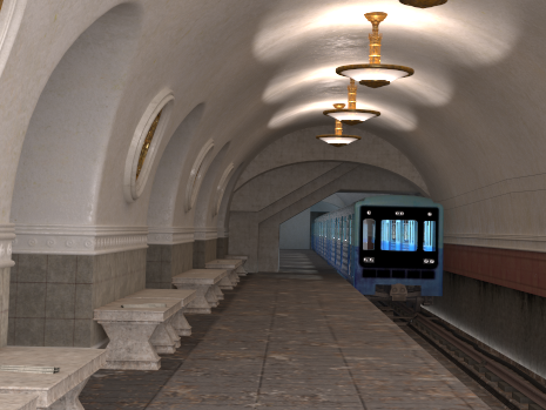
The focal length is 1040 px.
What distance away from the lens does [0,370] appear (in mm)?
5228

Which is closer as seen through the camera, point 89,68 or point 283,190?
point 89,68

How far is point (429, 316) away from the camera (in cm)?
2742

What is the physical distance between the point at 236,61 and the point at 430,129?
9.28 meters

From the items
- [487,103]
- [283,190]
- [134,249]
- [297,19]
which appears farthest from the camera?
[283,190]

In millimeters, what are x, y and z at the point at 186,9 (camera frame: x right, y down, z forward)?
(-751, -1687, 8953)

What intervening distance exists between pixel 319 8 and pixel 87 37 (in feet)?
15.5

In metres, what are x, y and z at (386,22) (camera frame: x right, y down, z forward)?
(1.52, -2.43, 13.74)

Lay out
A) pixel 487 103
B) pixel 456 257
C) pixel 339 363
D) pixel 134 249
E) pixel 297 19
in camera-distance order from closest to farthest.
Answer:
pixel 339 363 < pixel 134 249 < pixel 297 19 < pixel 487 103 < pixel 456 257

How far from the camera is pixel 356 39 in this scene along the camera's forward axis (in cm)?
1498

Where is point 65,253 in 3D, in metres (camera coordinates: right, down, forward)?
(-1.77, 0.41, 9.00)

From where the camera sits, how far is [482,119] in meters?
17.1

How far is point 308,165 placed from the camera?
28462 millimetres

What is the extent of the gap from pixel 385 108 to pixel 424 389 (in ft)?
47.5

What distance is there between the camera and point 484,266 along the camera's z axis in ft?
68.1

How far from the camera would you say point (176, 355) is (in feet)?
33.3

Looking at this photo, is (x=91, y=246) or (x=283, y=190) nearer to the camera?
(x=91, y=246)

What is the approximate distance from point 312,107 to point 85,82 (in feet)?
47.8

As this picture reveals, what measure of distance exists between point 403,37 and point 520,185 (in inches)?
151

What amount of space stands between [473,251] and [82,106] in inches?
571

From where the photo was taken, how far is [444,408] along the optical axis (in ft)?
24.3

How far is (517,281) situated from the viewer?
17.8 metres

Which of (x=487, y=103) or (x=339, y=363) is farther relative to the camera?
(x=487, y=103)
